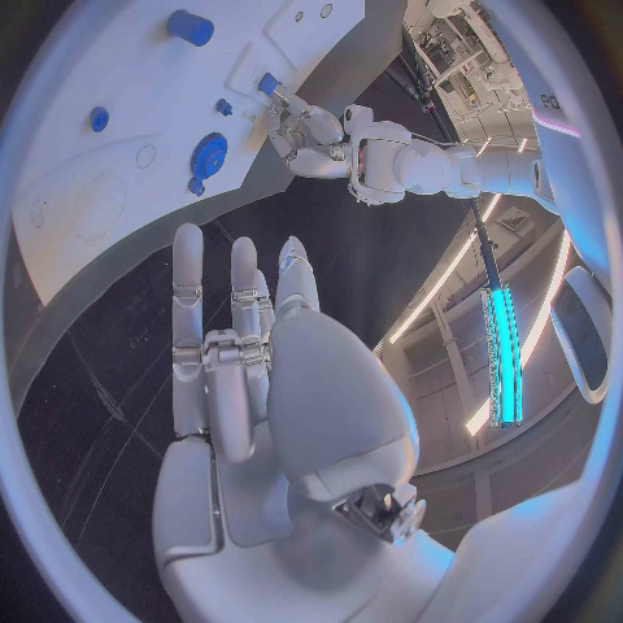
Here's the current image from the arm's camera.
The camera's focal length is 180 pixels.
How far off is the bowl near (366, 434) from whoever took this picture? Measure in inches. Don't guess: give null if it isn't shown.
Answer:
null
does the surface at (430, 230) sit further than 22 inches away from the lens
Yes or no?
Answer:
yes
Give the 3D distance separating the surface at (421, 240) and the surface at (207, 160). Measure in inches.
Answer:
54.5 inches
